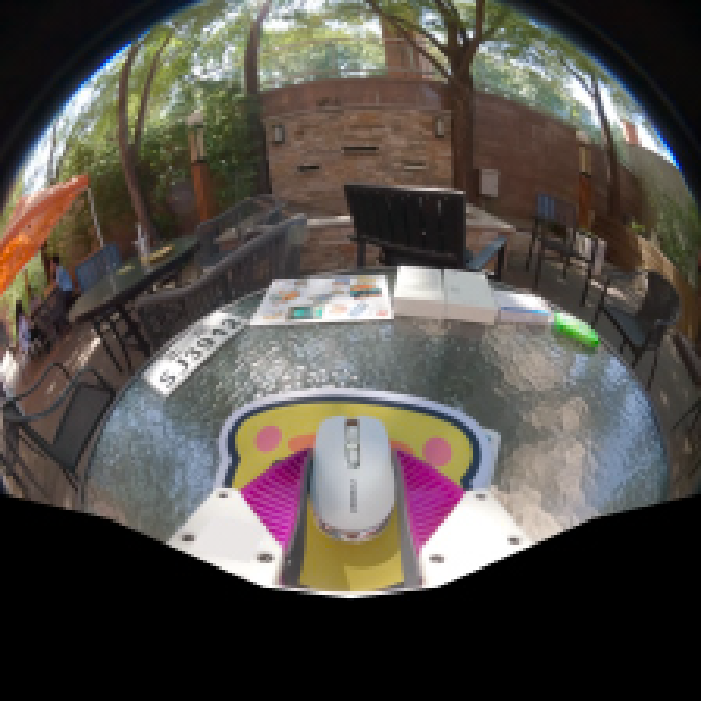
depth to the spot at pixel (505, 242): 98.8 cm.
closer one (the spot at pixel (176, 311), the spot at pixel (345, 505)): The spot at pixel (345, 505).
depth at the spot at pixel (320, 411): 26.1 cm.
